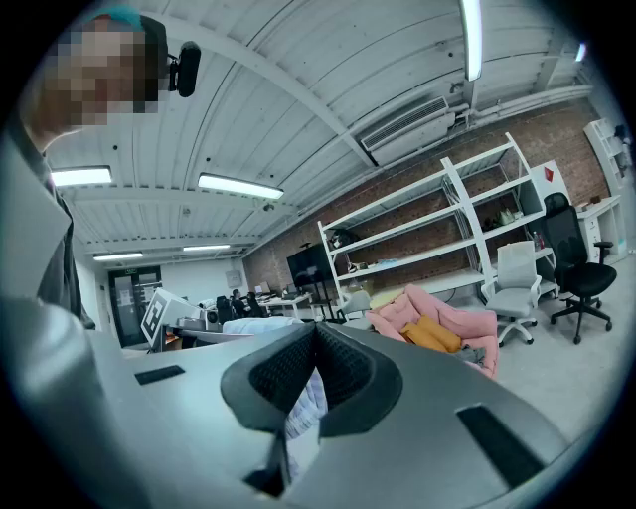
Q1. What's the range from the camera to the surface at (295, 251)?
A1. 151.9 inches.

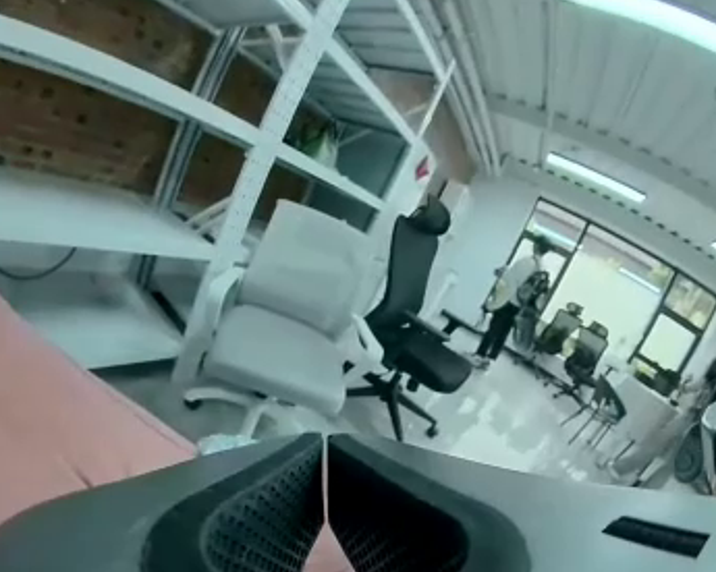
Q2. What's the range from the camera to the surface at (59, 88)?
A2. 29.4 inches.

